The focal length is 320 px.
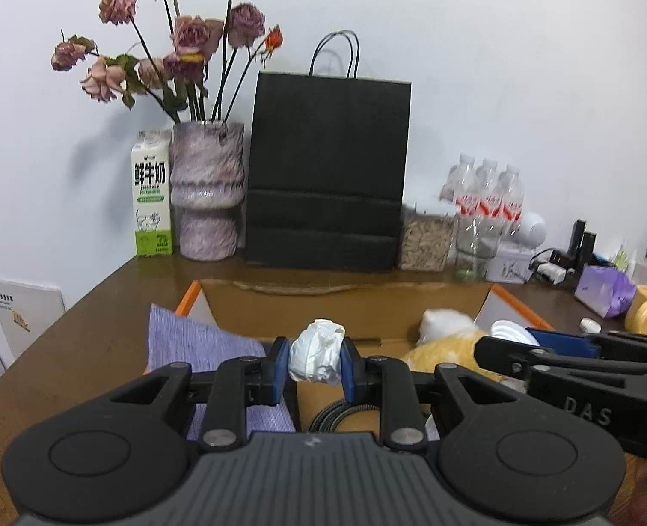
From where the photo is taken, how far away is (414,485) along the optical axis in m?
0.044

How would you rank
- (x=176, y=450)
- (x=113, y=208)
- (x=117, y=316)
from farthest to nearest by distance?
(x=113, y=208) > (x=117, y=316) > (x=176, y=450)

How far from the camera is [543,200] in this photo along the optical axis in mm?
644

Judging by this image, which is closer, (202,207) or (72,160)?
(202,207)

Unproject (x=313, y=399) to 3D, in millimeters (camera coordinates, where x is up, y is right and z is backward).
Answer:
(-117, -8, -257)

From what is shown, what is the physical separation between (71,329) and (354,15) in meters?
0.715

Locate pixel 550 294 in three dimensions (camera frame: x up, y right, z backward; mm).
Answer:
(-61, 447, -511)

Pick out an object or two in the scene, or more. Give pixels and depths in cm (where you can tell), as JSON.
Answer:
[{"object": "open cardboard box", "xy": [342, 296], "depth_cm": 32.2}, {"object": "crumpled white paper ball", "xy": [317, 357]}, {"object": "purple cloth", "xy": [197, 343], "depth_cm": 20.8}, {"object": "black coiled strap", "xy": [342, 411], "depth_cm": 23.5}, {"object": "black paper bag", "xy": [327, 176], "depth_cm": 50.5}, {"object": "milk carton", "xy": [152, 197], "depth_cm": 51.2}]

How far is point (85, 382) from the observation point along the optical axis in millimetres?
226

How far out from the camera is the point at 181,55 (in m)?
0.337

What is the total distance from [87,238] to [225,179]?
44.1cm

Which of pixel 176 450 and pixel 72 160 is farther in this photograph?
pixel 72 160

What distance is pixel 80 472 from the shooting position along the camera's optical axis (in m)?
0.036

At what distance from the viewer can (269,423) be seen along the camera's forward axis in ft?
0.606

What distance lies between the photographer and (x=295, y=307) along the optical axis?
32.0 centimetres

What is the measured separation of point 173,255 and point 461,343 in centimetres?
50.9

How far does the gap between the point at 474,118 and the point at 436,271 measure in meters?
0.342

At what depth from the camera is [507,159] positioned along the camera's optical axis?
609 millimetres
